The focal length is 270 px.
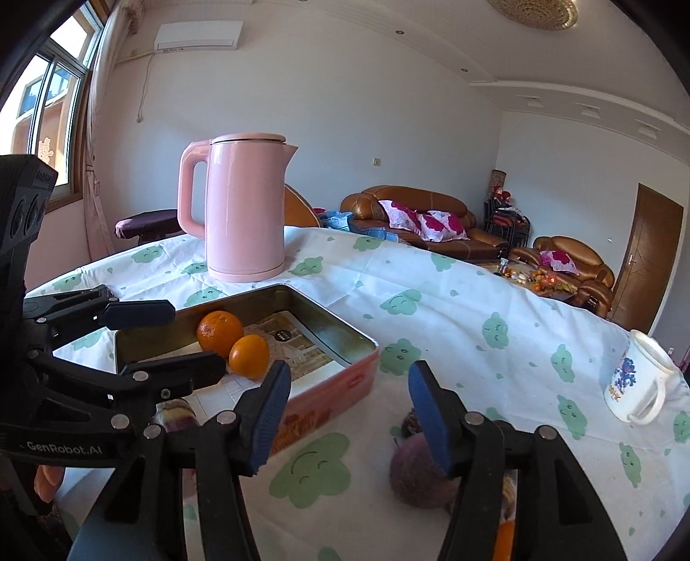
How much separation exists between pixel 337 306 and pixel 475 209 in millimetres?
4317

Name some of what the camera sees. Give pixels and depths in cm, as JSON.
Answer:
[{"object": "box", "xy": [345, 390], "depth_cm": 19.0}, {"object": "oranges", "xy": [249, 354], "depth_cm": 20.5}, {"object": "purple-brown fruit", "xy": [413, 472], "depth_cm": 12.0}]

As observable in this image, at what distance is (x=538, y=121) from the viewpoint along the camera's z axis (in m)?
2.74

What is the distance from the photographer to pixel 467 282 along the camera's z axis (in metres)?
0.38

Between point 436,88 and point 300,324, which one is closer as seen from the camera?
point 300,324

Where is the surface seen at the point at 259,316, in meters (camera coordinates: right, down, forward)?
(-0.103, 0.023, 0.295)

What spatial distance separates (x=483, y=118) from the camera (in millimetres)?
3148

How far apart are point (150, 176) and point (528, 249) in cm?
427.8

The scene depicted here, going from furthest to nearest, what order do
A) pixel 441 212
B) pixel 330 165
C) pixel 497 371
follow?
1. pixel 441 212
2. pixel 330 165
3. pixel 497 371

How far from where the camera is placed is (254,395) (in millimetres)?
89

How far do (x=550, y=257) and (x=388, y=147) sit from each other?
238.6cm

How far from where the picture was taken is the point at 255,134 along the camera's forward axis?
1.000 feet

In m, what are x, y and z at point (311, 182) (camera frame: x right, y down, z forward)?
(-0.372, -1.155, 2.483)

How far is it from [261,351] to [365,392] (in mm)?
95

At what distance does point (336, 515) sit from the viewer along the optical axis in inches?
4.76

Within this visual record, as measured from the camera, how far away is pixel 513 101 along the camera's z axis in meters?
2.69

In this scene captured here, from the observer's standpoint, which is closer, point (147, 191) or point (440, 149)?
point (147, 191)

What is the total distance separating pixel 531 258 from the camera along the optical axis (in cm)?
267.2
